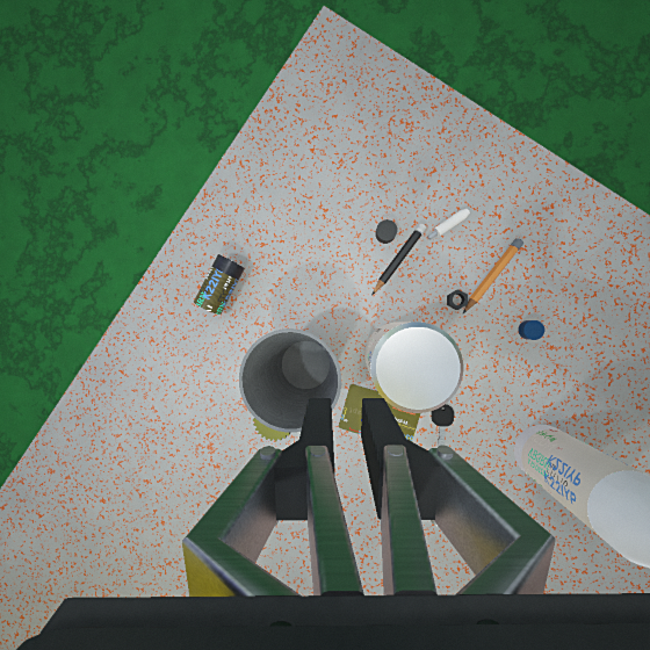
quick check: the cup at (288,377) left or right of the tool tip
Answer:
The cup at (288,377) is positioned to the gripper's left.
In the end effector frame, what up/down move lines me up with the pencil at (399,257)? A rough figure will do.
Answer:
Relative to where the jaws point in the wrist view, the pencil at (399,257) is 6 centimeters up.
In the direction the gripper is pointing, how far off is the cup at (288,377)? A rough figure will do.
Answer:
Depth-wise, along the approach, the cup at (288,377) lies in front of the fingers by 22 centimeters.
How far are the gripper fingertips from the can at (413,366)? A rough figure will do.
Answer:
From the end effector fingertips to the can at (413,366) it is 13 centimeters.
